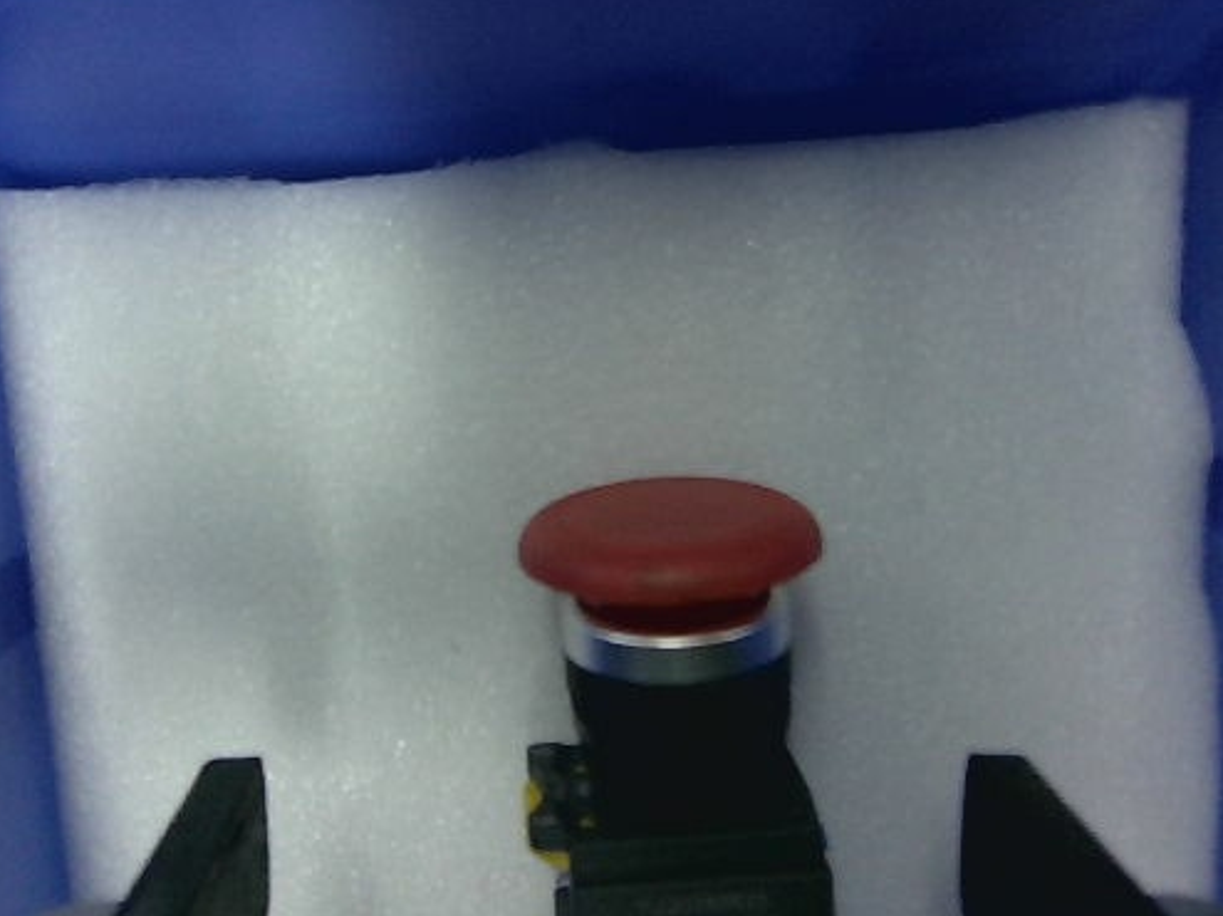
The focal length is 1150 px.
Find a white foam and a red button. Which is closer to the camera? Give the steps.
White foam: at (300, 402), depth ≈ 17.5 cm
Red button: at (637, 543), depth ≈ 14.2 cm
Depths: 14.2 < 17.5
Closer to the camera: red button
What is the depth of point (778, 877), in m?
0.144
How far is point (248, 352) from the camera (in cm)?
17.5
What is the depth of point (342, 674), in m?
0.177
